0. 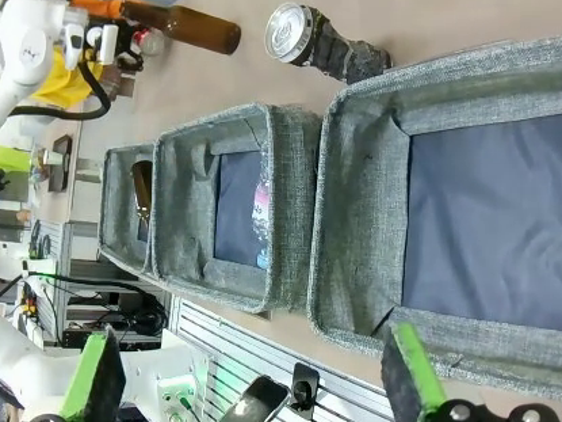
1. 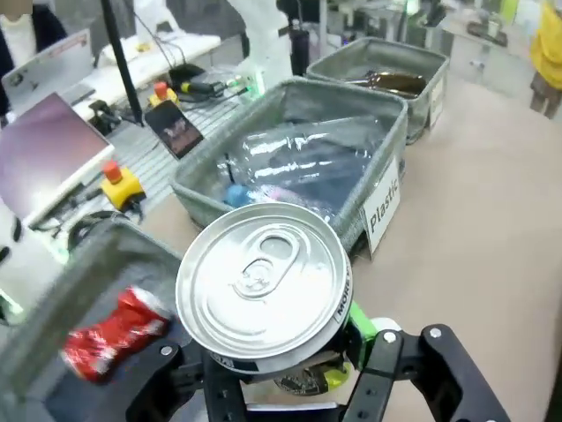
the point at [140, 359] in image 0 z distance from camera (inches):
38.7
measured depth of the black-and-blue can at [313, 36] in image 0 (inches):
16.4
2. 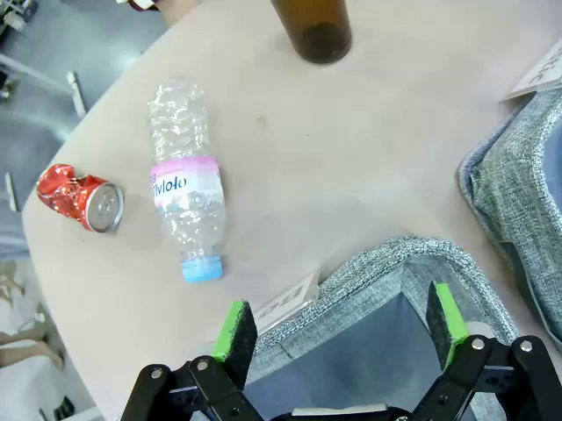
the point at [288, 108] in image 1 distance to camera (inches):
21.1
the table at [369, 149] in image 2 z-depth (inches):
9.5
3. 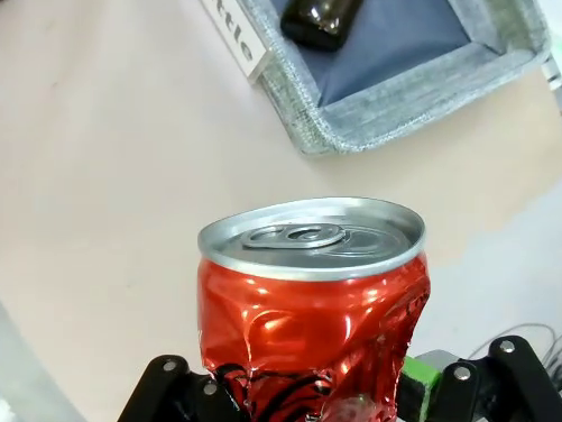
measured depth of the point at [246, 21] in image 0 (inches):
28.7
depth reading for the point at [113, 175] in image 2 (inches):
12.4
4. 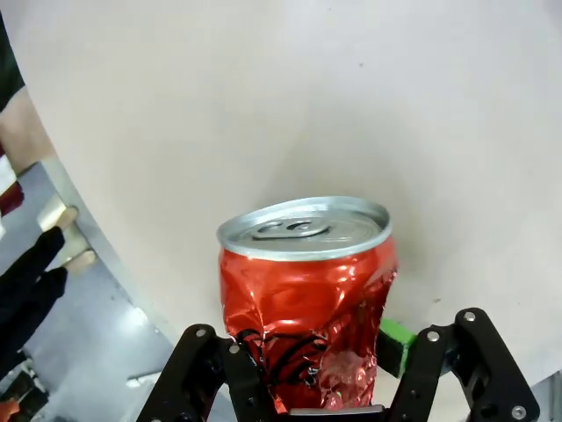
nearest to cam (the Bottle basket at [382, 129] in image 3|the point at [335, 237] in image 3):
point at [335, 237] in image 3
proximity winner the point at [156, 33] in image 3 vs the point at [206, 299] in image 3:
point at [206, 299] in image 3
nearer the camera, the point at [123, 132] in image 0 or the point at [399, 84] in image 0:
point at [399, 84] in image 0
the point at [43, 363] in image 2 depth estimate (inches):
58.7
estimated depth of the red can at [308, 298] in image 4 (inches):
3.8
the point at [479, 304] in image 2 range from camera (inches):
5.6
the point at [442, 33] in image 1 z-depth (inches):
67.5
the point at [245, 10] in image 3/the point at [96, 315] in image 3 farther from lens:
point at [96, 315] in image 3
